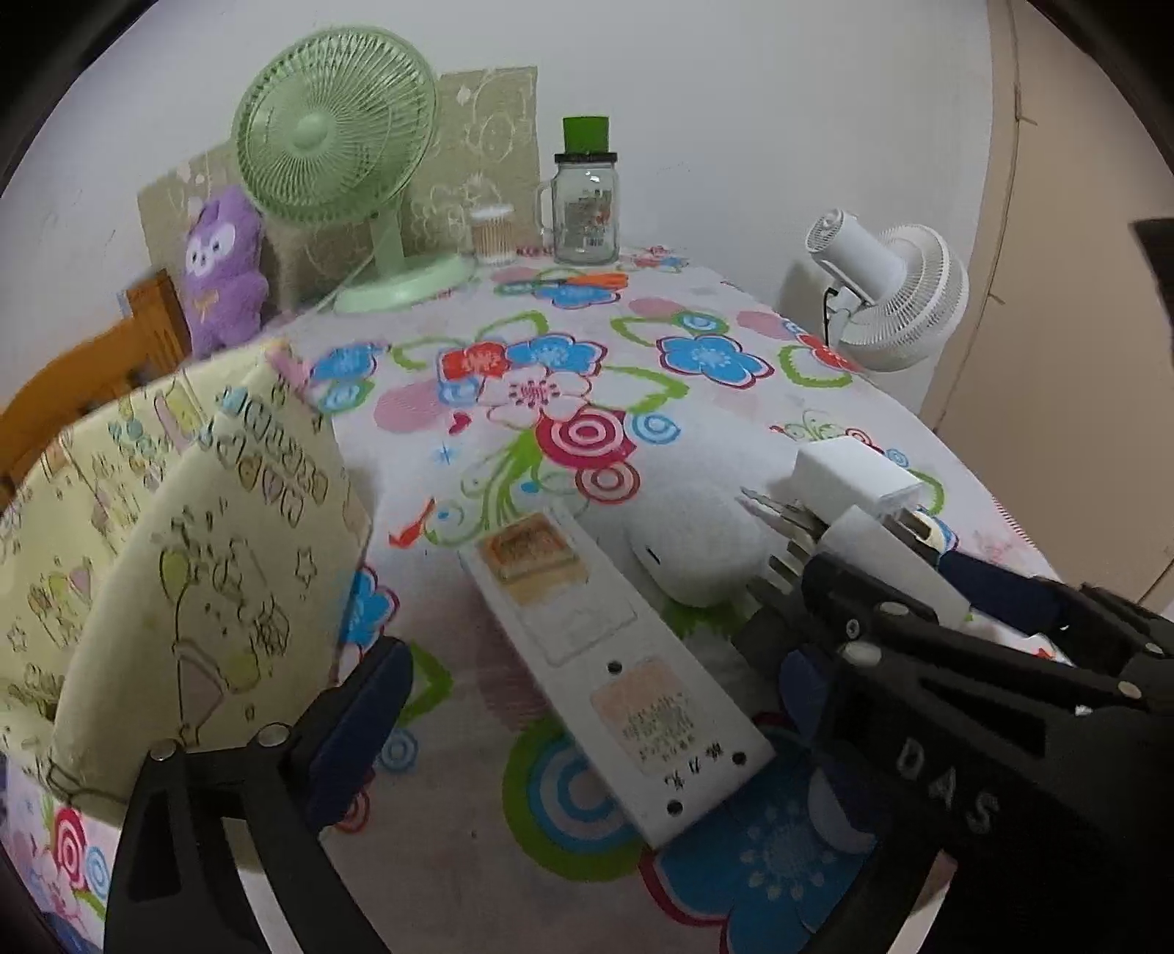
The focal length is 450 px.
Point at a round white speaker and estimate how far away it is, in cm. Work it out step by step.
Position in the image: (698, 543)
Endpoints: (650, 577), (743, 506)
Span in pixels = √((743 − 650)² + (577 − 506)²) = 117 px
Actual span ≈ 4.5 cm
Depth = focal length × actual span ÷ span in pixels = 450 × 4.5 ÷ 117 = 17.3 cm
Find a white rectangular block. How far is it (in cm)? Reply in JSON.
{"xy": [902, 561], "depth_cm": 10.7}
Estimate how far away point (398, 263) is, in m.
0.427
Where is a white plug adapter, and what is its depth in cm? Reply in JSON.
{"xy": [855, 481], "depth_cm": 14.9}
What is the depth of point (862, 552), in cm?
11.7
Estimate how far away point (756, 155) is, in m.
0.516
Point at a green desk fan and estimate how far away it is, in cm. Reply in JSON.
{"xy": [344, 169], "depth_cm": 26.4}
